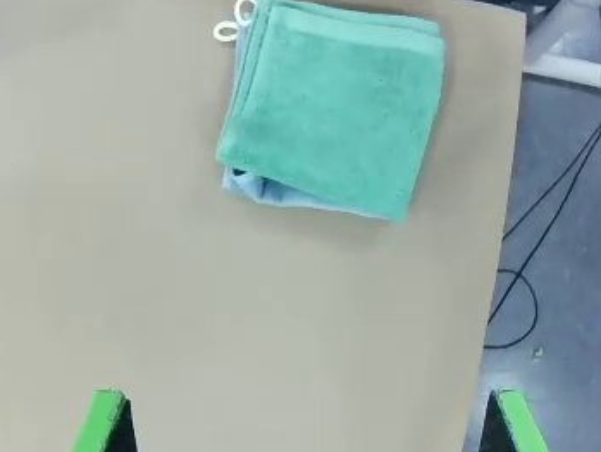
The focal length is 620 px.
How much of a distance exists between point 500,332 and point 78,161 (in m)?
1.152

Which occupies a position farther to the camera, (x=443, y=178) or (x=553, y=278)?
(x=553, y=278)

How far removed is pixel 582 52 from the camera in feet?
4.750

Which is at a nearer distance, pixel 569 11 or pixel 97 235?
pixel 97 235

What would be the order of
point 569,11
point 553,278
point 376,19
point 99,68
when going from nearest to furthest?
point 376,19 → point 99,68 → point 569,11 → point 553,278

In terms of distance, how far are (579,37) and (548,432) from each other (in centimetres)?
100.7

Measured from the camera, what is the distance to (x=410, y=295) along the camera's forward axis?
22.65 inches

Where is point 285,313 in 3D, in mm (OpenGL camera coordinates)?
(-14, -81, -581)

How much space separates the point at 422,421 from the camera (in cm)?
57.1

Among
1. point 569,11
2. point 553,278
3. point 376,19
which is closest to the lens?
point 376,19

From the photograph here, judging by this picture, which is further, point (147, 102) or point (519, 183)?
point (519, 183)

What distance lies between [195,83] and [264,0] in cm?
10.5

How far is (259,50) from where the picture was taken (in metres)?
0.571

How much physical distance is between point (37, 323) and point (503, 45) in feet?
1.794

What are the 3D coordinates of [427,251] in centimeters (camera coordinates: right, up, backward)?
(11.9, -2.3, -57.6)

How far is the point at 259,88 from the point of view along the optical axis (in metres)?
0.570

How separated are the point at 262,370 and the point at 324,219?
0.153 meters

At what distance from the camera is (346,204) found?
0.555 metres

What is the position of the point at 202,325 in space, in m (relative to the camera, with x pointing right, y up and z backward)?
(-0.094, -0.094, -0.586)

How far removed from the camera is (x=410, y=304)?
0.575 meters

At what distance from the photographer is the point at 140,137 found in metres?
0.595

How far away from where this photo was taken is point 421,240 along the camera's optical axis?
1.891 feet

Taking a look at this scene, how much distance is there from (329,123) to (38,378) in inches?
15.34
